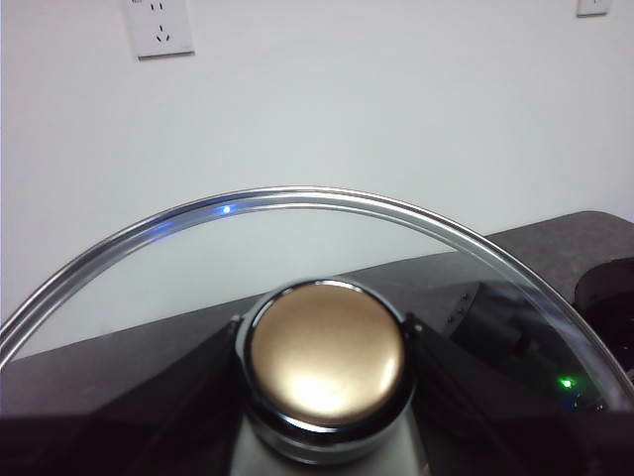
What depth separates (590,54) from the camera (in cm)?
97.5

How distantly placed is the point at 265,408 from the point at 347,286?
3.5cm

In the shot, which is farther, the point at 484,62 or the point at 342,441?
the point at 484,62

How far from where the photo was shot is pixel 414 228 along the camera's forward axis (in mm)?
217

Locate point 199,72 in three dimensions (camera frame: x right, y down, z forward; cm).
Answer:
(-19.7, -26.1, 71.2)

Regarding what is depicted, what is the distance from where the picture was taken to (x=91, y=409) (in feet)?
2.13

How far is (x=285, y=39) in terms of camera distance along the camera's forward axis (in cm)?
74.0

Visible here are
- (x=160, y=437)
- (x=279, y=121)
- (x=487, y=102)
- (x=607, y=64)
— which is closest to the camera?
(x=160, y=437)

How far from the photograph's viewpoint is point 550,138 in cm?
102.3

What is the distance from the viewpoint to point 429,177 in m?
0.95

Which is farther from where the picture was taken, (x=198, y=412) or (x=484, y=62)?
(x=484, y=62)

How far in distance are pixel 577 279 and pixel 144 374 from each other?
80.5 centimetres

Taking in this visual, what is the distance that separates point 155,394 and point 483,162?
0.99 meters

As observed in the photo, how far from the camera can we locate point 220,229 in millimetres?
822

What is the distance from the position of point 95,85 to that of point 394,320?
70.8 centimetres

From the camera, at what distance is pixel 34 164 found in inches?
26.74

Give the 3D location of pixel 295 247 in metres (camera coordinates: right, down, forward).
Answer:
(-0.057, 0.017, 0.883)
